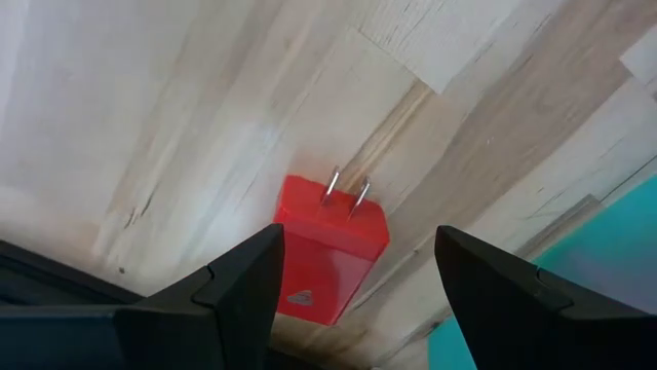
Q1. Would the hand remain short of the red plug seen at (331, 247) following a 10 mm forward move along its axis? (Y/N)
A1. Y

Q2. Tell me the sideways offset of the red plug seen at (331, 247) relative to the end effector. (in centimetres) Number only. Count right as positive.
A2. -1.0

